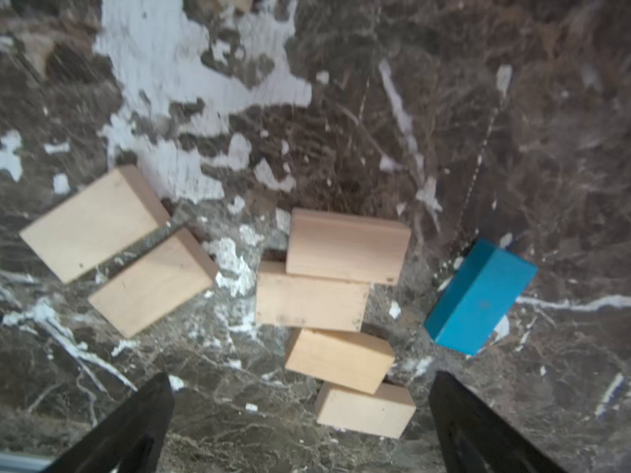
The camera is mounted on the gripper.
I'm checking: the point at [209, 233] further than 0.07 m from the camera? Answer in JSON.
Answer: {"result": true}
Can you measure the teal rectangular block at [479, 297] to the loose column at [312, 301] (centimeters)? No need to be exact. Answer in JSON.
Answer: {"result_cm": 9}
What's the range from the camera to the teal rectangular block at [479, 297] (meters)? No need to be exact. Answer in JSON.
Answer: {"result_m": 0.15}
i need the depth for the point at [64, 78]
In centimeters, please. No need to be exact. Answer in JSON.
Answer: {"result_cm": 11}
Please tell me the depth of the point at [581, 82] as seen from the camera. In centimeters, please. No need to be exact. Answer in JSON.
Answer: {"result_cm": 13}
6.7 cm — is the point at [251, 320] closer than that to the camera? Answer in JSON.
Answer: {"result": false}
